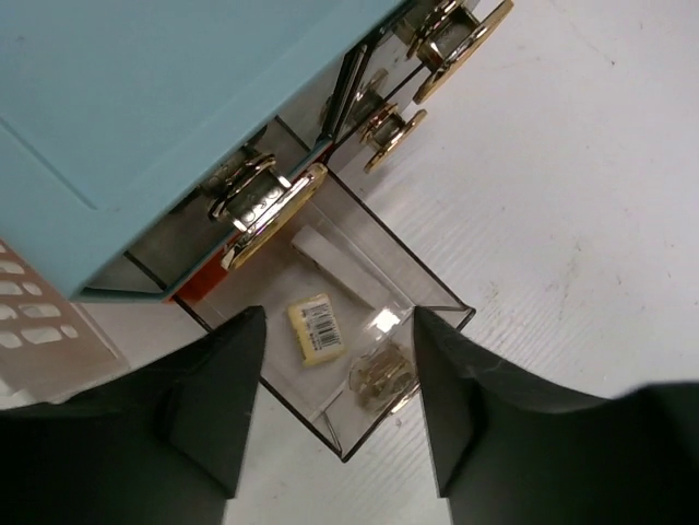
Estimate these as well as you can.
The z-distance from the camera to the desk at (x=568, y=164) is 267 millimetres.
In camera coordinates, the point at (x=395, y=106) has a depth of 196 millimetres.
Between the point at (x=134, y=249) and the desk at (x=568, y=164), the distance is 261 millimetres.
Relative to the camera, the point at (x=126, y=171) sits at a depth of 81 millimetres.
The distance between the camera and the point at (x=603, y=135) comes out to 274 millimetres.
